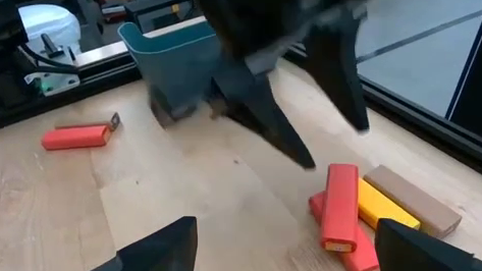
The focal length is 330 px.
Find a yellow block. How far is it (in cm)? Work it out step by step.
Pixel: (376, 207)
Endpoints: (371, 226), (391, 201)
Size in pixels = √((391 - 371)² + (226 - 201)²) = 32 px
Real size ≈ 2.6 cm
Distance = focal length · real size / size in pixels = 330 · 2.6 / 32 = 26.8 cm
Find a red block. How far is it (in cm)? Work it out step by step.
Pixel: (340, 209)
Endpoints: (323, 207), (357, 208)
Size in pixels = √((357 - 323)² + (208 - 207)²) = 34 px
Real size ≈ 2.4 cm
Distance = focal length · real size / size in pixels = 330 · 2.4 / 34 = 23.3 cm
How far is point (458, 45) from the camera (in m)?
2.204
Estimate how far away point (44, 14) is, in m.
1.601
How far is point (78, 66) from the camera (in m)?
0.516
